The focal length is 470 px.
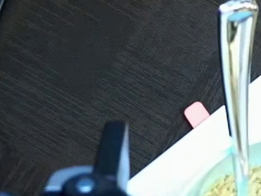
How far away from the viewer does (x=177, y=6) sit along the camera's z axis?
3.275 feet

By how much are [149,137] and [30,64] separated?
28.4 centimetres

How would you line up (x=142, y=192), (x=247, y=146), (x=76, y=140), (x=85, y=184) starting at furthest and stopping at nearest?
(x=76, y=140), (x=142, y=192), (x=247, y=146), (x=85, y=184)

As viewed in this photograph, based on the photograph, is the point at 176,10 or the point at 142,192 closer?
the point at 142,192

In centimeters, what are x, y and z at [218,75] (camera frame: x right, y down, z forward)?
(18.4, -4.8, 97.9)

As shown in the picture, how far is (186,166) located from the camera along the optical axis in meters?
0.286

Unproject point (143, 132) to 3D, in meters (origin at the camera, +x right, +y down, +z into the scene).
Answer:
(0.029, 0.070, 0.963)

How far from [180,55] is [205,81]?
7.6 centimetres

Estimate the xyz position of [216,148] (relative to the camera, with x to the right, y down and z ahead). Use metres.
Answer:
(0.053, 0.031, 0.286)

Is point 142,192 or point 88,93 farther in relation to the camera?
point 88,93

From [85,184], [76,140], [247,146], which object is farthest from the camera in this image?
[76,140]

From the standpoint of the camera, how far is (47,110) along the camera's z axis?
0.968 m

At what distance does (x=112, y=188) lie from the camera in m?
0.118

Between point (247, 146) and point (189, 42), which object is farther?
point (189, 42)

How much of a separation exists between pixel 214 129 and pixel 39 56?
2.421ft

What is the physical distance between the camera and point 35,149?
3.145 ft

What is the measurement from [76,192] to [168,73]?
873 millimetres

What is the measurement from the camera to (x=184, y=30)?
99.1 centimetres

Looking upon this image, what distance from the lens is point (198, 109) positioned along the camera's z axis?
0.957 metres

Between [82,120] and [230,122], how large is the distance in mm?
770

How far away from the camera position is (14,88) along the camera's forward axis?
973 mm

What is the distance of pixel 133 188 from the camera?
0.942ft

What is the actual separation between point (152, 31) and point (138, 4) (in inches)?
2.54
